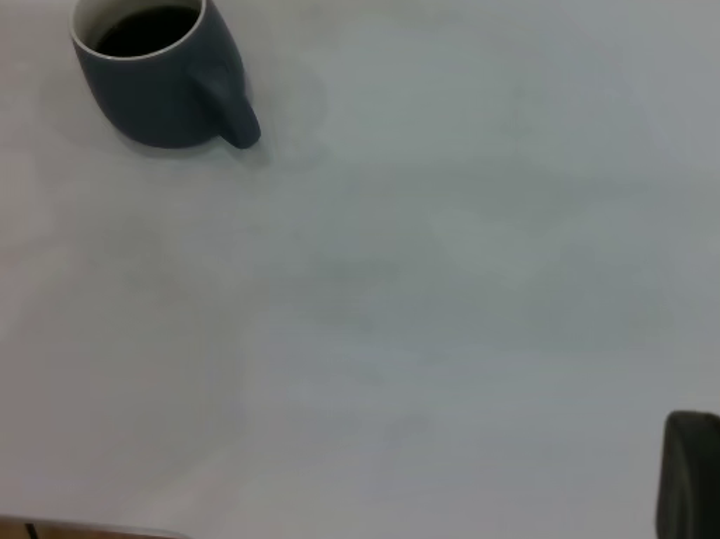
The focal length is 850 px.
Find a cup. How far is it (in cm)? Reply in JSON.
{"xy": [173, 20], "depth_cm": 54.1}
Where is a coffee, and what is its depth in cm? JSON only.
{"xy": [145, 32], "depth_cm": 54.5}
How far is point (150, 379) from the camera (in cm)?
49.8
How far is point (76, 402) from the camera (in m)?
0.49
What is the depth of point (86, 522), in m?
0.46
